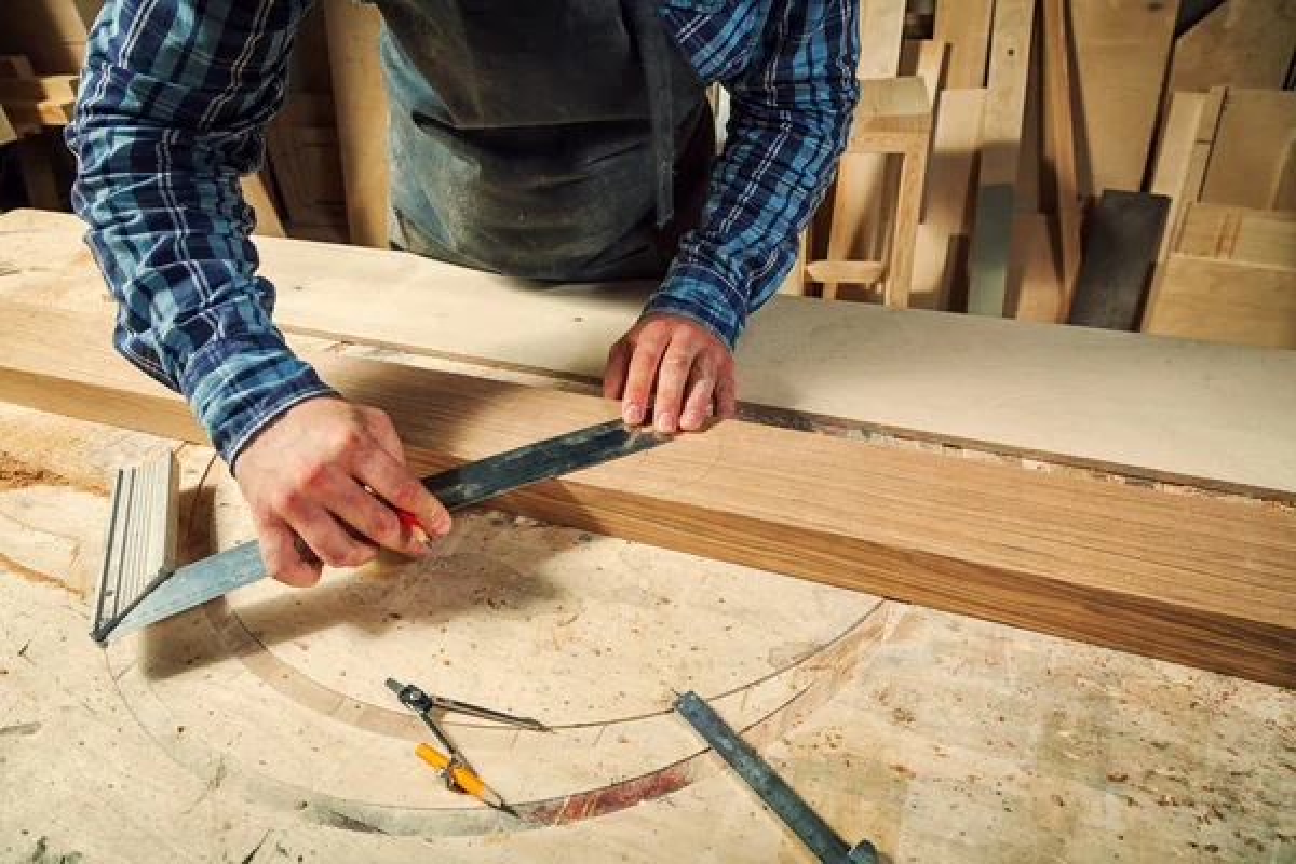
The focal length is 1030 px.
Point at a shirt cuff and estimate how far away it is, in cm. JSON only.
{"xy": [245, 387], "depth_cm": 66.5}
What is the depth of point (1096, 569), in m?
0.63
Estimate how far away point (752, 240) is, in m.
0.88
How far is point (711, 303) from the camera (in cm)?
83.5
